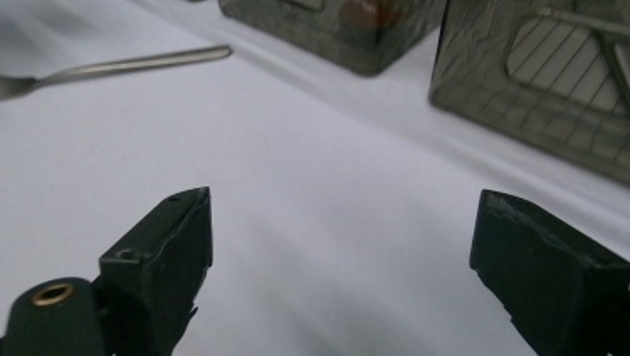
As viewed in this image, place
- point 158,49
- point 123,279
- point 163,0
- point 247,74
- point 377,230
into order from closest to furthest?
point 123,279 < point 377,230 < point 247,74 < point 158,49 < point 163,0

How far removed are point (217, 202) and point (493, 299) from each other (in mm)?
120

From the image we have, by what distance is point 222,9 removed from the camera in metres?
0.28

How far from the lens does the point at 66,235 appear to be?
0.16m

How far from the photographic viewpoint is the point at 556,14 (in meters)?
0.14

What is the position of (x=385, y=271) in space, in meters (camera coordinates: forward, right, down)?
(0.141, 0.027, 0.036)

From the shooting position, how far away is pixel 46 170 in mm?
190

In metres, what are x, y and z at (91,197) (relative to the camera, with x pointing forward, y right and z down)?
(0.176, -0.110, 0.010)

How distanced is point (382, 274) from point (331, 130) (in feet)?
0.27

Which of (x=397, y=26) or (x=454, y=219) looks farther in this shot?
(x=397, y=26)

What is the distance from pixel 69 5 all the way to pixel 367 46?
28.6 cm

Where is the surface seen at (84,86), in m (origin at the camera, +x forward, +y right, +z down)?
(0.238, -0.153, -0.061)

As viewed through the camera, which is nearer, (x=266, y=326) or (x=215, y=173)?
(x=266, y=326)

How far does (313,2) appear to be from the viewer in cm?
21.1

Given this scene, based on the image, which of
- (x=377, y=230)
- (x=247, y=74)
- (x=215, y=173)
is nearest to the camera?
(x=377, y=230)

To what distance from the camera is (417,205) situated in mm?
159

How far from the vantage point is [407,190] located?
0.17 metres

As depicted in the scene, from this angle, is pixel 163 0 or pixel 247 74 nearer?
pixel 247 74

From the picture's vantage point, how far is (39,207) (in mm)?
174

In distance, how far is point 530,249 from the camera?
7.6cm

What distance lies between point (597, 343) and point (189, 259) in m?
0.08

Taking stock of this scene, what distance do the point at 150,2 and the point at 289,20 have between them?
0.16m

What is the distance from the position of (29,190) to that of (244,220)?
117mm
